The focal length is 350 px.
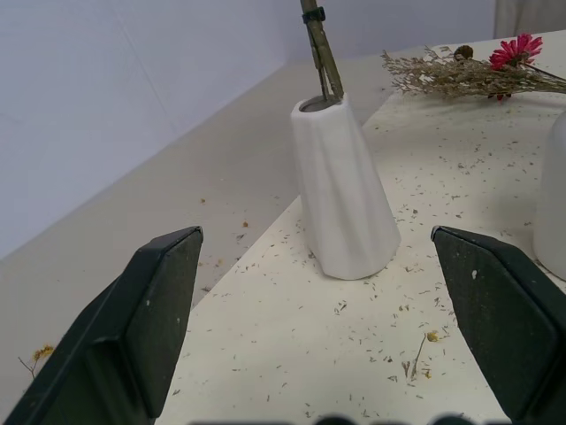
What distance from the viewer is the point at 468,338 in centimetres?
8.8

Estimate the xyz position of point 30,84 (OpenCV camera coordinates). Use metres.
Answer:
(-0.357, -0.185, 0.486)

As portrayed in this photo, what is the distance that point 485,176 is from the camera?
1.045 ft

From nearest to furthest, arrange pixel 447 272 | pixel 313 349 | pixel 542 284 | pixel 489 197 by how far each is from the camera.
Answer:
1. pixel 542 284
2. pixel 447 272
3. pixel 313 349
4. pixel 489 197

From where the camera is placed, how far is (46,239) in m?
0.514

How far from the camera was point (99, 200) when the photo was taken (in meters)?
0.568

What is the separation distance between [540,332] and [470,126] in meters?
0.395

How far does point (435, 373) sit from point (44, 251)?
1.686ft

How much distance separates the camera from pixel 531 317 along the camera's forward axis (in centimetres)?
6.4

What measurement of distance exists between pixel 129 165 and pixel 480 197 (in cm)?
55.1

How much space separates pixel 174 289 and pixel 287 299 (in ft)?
0.657

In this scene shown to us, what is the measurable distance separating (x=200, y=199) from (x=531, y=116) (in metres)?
0.393

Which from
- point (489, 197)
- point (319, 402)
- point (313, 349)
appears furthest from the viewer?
point (489, 197)

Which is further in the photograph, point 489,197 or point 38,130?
point 38,130

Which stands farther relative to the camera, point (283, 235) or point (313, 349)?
point (283, 235)

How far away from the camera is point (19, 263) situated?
1.587 ft

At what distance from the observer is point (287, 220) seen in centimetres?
35.3

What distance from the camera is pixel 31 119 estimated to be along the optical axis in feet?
1.626

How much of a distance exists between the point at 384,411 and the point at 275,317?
10.0 cm

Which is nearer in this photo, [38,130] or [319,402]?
[319,402]

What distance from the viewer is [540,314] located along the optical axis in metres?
0.062

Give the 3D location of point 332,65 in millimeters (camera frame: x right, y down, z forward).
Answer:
(30, -91, 211)

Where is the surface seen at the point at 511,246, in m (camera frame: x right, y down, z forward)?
(0.052, 0.007, 0.079)
